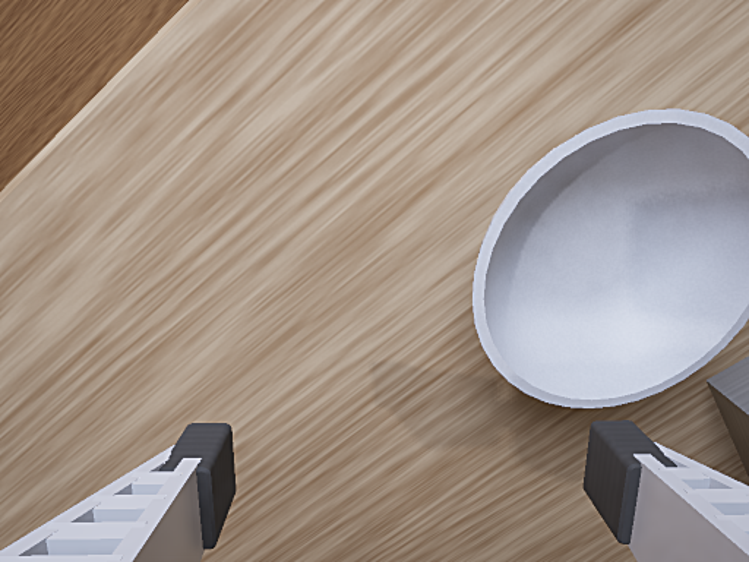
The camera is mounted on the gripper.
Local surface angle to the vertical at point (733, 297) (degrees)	22
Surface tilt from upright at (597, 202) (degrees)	90
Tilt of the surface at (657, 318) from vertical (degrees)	38
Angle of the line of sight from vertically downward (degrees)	25
